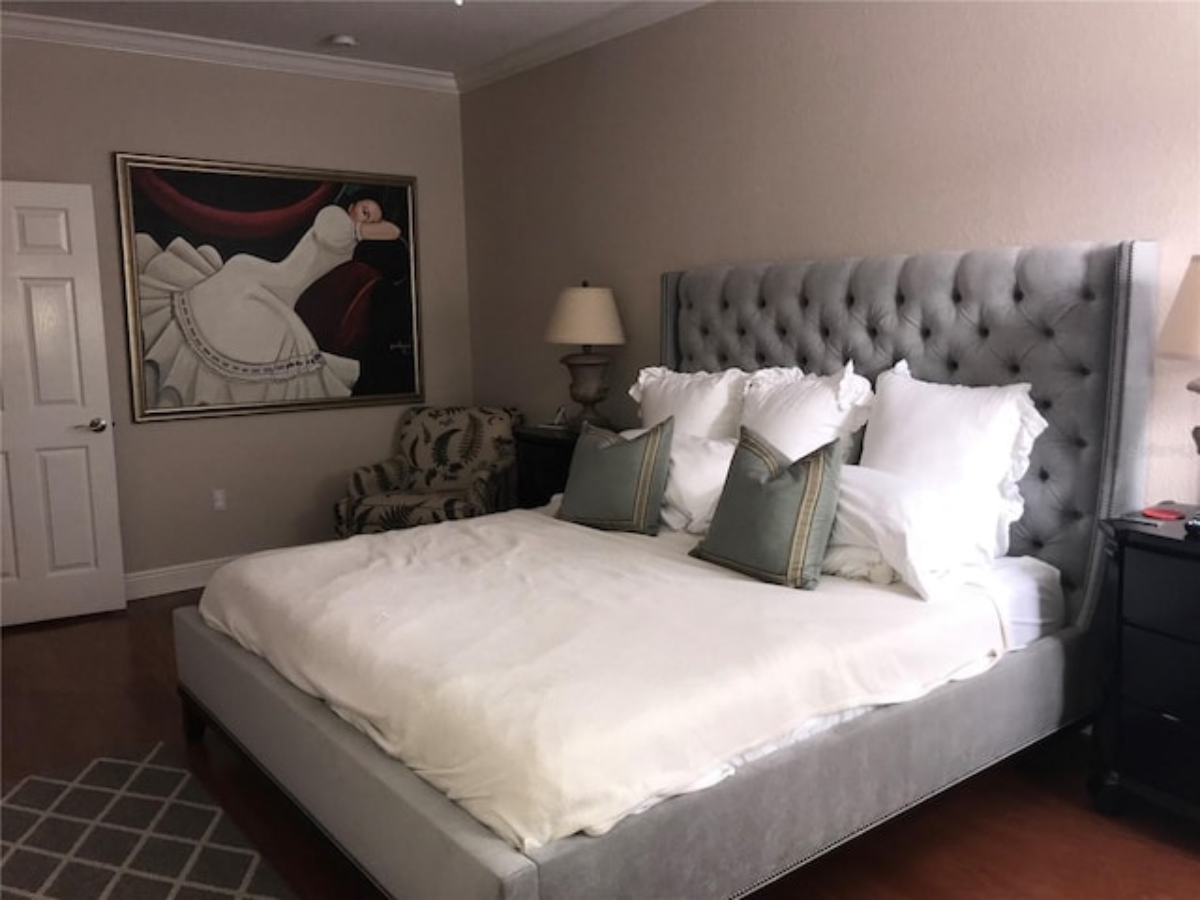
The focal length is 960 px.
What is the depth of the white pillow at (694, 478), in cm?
310.5
